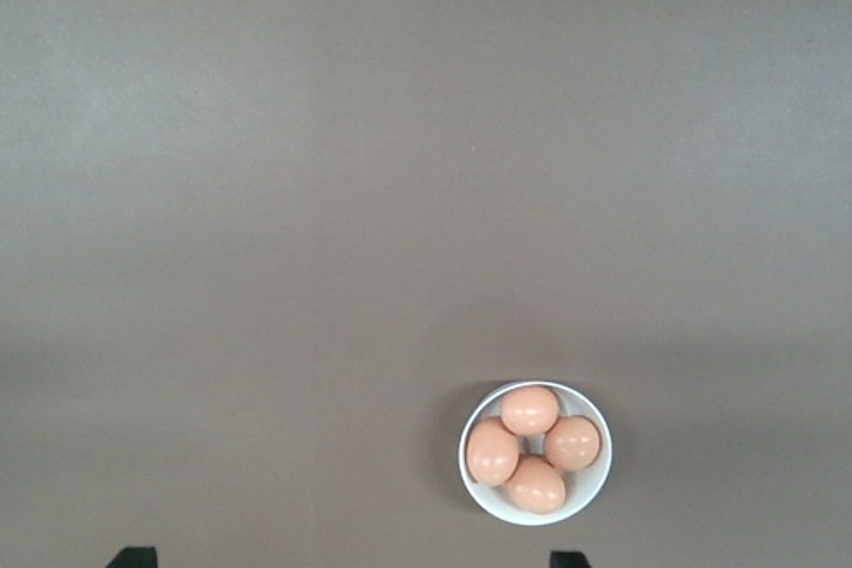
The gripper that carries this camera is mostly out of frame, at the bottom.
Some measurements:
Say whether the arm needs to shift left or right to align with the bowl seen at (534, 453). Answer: From what I can see, right.
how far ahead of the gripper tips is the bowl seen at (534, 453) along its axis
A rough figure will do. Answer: 37 cm ahead.
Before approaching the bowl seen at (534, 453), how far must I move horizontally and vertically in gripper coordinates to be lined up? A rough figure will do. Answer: Go 12 cm right and 9 cm down.
